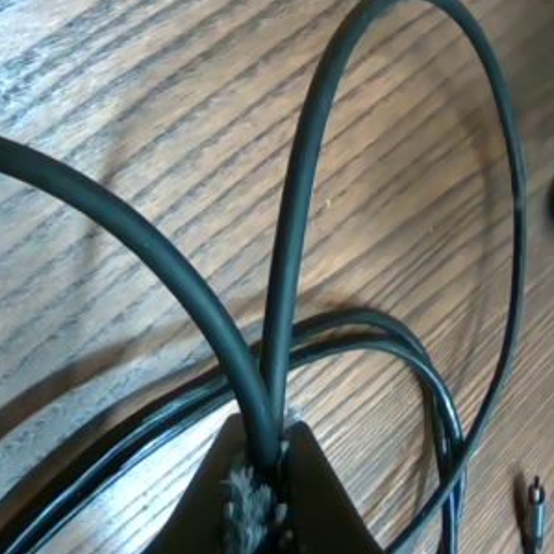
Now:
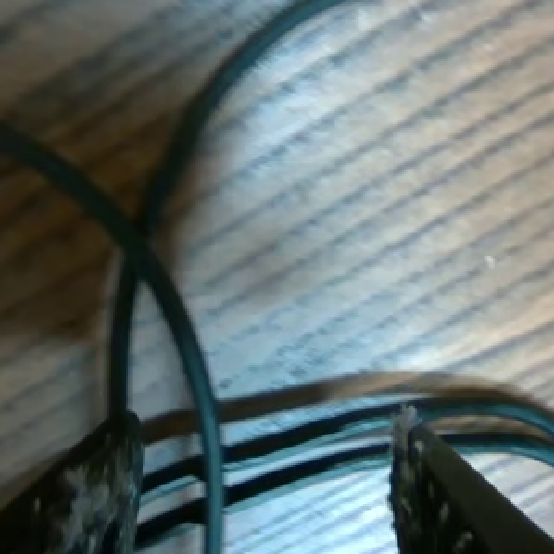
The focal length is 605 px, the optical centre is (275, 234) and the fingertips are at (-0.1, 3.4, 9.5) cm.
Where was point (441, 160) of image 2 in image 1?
[270, 140]
